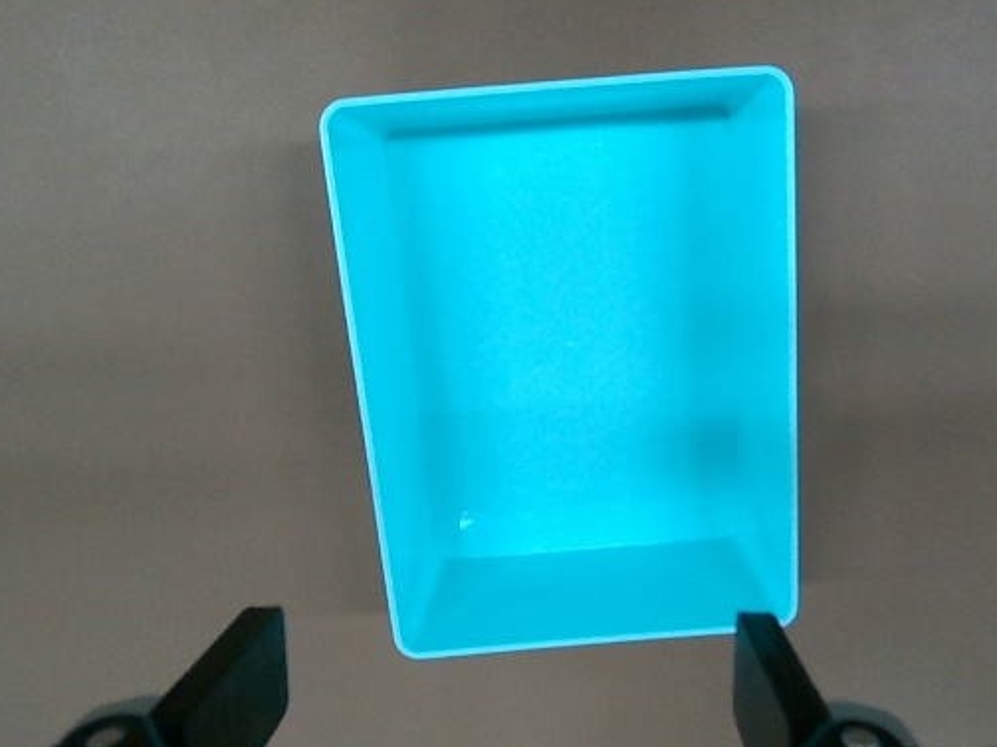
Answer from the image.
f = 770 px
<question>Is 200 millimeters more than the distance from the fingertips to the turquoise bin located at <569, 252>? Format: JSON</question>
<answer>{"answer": false}</answer>
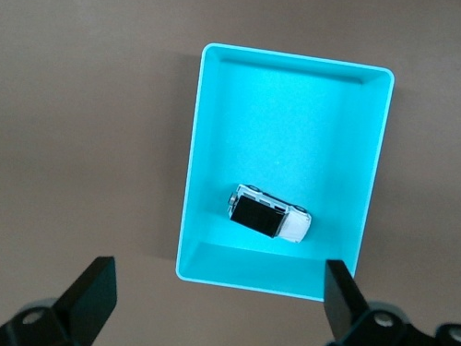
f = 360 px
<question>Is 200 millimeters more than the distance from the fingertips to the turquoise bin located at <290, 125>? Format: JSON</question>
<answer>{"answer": false}</answer>
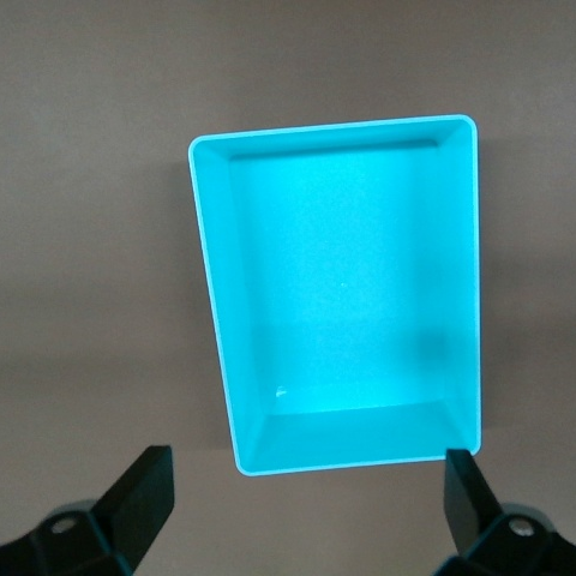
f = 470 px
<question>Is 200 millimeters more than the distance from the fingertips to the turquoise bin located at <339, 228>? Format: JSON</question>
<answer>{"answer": false}</answer>
